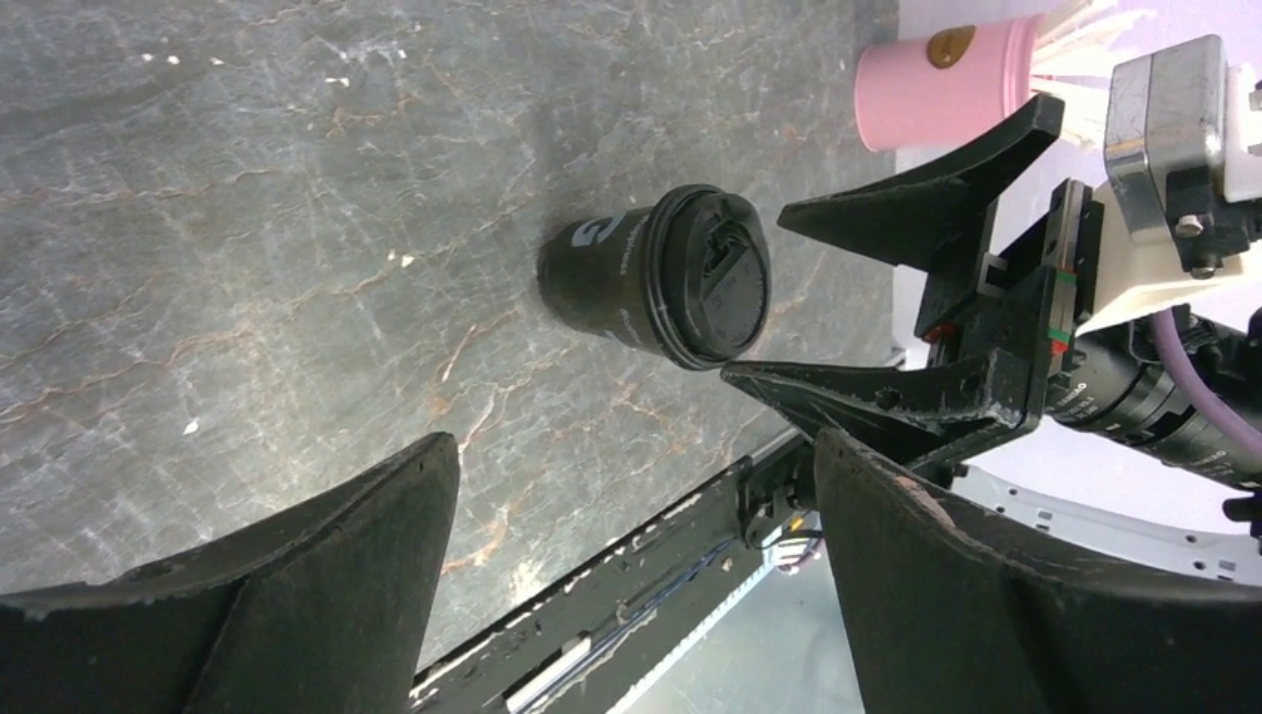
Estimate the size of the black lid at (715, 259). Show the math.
Actual size: about 7.7 cm
Edges: (715, 194), (715, 359)
Size in the image = 359 - 194 = 165 px
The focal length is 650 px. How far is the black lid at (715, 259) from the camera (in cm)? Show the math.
Depth = focal length * actual size / size in the image = 650 * 7.7 / 165 = 30.3 cm
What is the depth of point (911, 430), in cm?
24.2
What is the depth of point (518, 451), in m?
0.366
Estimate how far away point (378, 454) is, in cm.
30.1
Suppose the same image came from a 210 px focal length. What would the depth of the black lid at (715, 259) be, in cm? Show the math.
Depth = focal length * actual size / size in the image = 210 * 7.7 / 165 = 9.8 cm
